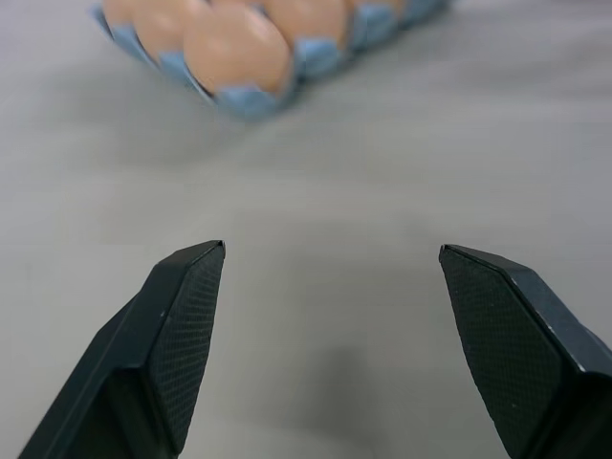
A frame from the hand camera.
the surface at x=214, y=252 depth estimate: 91 millimeters
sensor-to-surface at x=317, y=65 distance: 213 millimeters
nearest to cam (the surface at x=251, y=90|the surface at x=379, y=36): the surface at x=251, y=90
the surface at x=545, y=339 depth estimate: 61 millimeters
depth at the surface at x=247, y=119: 206 millimeters
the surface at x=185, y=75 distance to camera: 204 millimeters
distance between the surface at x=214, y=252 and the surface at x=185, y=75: 151 millimeters
